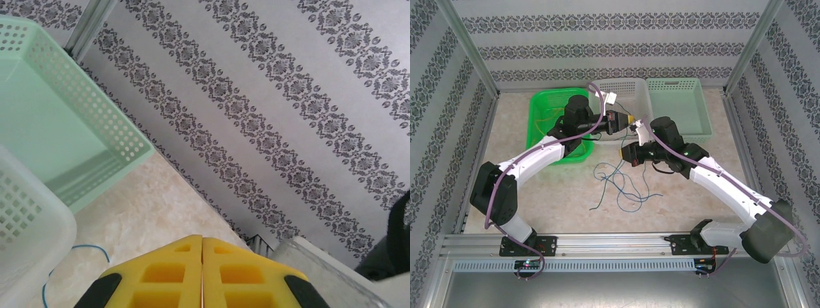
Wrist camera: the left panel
the white basket at (25,218) distance from fingertips	25.4 centimeters.
